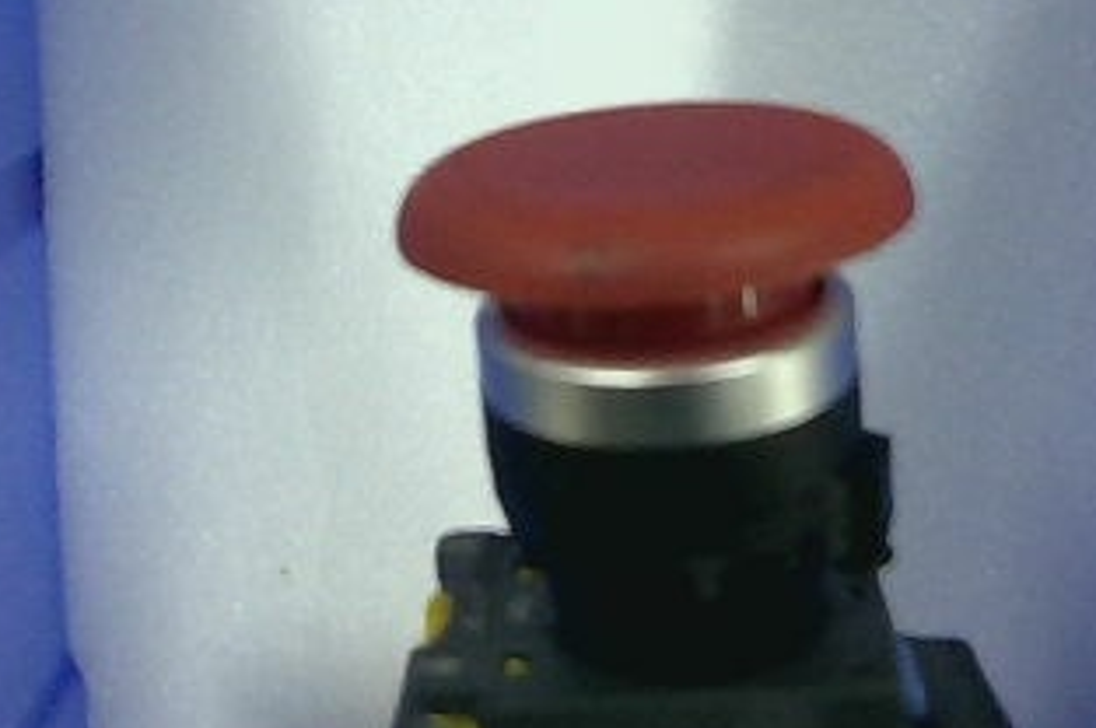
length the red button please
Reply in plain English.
I'd guess 4.3 cm.
